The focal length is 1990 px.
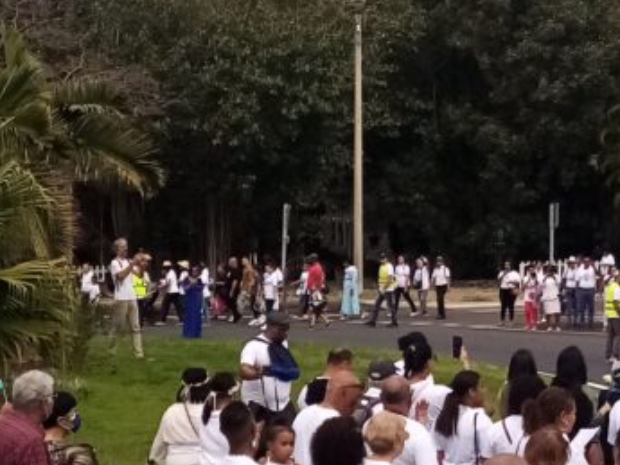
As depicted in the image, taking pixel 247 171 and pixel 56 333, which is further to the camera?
pixel 247 171

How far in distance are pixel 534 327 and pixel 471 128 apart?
16.2 metres

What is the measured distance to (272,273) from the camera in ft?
123

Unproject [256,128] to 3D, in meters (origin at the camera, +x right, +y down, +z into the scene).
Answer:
(-1.24, -2.40, 45.81)

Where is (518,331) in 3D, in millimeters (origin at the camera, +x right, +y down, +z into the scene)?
(3801, 1801, 36453)

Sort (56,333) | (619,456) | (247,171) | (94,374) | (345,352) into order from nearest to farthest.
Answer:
(619,456), (345,352), (56,333), (94,374), (247,171)

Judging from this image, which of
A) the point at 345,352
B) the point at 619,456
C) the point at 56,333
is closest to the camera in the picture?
the point at 619,456

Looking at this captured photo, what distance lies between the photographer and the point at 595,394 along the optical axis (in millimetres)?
23744

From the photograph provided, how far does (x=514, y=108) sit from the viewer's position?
52.6 metres

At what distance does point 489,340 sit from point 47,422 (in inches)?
969

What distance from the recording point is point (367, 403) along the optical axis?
11096mm

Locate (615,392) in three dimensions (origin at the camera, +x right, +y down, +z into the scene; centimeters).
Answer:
(195, 102, 1277)

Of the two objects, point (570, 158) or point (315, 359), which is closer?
point (315, 359)

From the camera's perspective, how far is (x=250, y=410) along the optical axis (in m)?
8.70

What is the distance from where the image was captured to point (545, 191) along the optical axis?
177 feet

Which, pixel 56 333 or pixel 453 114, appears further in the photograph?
pixel 453 114

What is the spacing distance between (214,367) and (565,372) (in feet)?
45.6

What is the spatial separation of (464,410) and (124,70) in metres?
30.9

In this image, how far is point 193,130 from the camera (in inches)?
1833

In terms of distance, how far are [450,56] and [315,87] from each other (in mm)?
7714

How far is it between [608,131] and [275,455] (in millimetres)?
43477

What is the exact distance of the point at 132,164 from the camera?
2183 cm

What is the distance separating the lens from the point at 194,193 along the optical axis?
50583 millimetres
